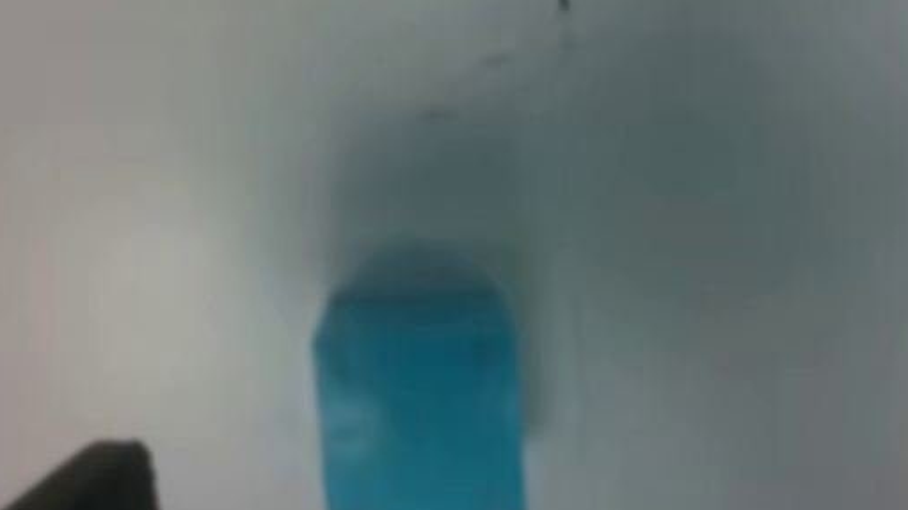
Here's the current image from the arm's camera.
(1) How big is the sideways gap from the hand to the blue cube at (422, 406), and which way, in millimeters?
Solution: Left by 16mm
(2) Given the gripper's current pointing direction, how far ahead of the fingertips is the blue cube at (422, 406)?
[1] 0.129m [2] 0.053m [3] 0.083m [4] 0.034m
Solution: 3
